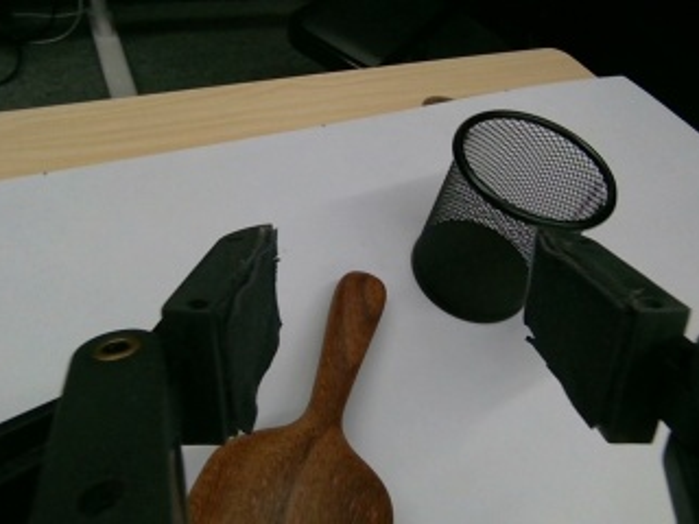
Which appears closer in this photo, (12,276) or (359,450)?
(359,450)

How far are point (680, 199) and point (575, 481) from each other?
297mm

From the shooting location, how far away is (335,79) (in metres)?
0.467

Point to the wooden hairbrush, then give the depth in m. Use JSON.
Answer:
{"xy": [309, 435], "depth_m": 0.203}

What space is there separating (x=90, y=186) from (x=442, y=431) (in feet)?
0.867

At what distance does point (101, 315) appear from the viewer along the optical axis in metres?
0.260

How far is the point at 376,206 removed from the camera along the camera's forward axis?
1.128ft

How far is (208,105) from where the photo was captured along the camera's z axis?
1.351ft

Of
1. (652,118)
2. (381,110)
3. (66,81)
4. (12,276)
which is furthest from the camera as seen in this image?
(66,81)

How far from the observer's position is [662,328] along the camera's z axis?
7.1 centimetres

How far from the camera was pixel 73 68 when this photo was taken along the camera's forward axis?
1.380 meters

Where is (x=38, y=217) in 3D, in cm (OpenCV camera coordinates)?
(-18.6, -2.7, 29.2)

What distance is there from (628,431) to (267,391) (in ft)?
0.649

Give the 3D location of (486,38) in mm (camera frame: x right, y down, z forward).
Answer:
(255, -418, 870)

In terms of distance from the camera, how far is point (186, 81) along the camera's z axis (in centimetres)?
140.9

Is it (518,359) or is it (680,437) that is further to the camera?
(518,359)

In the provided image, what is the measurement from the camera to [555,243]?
0.316ft

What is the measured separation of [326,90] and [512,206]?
0.943 ft
